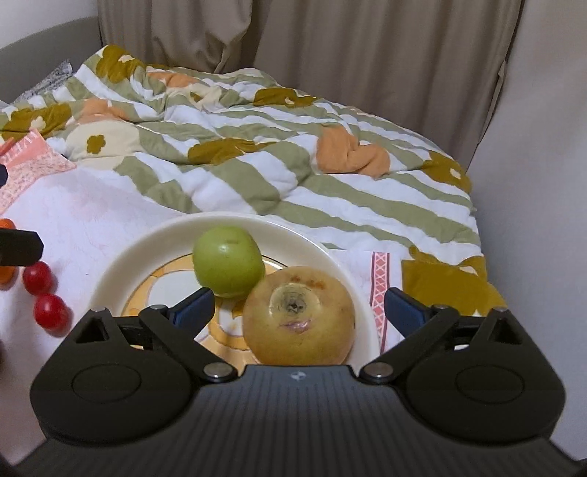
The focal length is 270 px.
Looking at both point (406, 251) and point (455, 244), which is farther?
point (455, 244)

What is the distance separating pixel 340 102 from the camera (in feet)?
3.876

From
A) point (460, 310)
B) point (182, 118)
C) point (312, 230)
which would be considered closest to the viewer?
point (460, 310)

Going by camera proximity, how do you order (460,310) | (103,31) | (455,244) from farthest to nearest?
1. (103,31)
2. (455,244)
3. (460,310)

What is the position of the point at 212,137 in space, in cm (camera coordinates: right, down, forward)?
(-22.8, -24.0, 69.2)

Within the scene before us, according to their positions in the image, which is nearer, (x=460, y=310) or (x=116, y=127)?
(x=460, y=310)

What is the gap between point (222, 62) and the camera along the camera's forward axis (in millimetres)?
1076

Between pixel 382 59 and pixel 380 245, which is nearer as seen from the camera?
pixel 380 245

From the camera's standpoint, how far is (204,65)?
1.128m

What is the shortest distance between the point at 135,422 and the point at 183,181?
525 millimetres

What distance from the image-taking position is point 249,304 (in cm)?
15.4

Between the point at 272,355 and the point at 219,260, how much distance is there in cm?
7.1

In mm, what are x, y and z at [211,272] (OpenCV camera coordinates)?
(-56, 31, 173)

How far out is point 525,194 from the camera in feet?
1.940

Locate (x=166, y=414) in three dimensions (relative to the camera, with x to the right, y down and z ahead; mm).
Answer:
(-25, 37, 39)

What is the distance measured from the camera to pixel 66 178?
0.276m

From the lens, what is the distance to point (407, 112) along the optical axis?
1.120 meters

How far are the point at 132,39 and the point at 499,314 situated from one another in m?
1.758

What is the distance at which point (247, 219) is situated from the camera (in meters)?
0.220

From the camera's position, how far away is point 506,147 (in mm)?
729

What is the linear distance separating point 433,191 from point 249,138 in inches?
20.90

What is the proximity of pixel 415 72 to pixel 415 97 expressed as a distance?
0.397 feet

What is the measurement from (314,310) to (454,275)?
34.3 cm
